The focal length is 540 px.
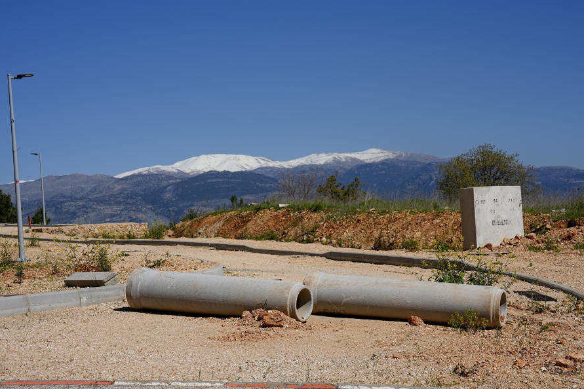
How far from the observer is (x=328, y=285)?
8.09m

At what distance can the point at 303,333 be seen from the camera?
709cm

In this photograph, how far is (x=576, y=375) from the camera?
5082 mm

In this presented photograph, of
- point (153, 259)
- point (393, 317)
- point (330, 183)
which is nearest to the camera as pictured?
point (393, 317)

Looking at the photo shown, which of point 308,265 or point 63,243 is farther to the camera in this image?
point 63,243

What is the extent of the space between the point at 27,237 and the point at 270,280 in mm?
19963

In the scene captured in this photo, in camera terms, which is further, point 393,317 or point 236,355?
point 393,317

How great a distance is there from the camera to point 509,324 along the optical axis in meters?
7.15

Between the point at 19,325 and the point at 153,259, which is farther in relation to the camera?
the point at 153,259

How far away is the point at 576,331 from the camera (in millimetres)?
6718

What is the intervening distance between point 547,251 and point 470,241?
7.10ft

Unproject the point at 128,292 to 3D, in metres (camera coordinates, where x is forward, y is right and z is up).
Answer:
(8.55, -2.56, -1.54)

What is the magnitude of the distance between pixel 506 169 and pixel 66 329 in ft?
117

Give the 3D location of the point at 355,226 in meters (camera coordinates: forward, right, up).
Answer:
(21.46, 2.52, -1.29)

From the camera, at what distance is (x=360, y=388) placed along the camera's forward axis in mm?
5039

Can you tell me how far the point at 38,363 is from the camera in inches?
238

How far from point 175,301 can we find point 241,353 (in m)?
2.31

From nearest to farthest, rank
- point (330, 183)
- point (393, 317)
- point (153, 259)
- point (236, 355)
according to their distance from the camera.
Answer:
point (236, 355)
point (393, 317)
point (153, 259)
point (330, 183)

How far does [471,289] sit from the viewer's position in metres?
7.26

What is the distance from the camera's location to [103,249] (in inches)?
484

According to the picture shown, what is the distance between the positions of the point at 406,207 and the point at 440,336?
15.0 m

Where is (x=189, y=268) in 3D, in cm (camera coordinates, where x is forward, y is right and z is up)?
(1213, -228, -166)

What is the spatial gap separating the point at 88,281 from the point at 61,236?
58.3ft
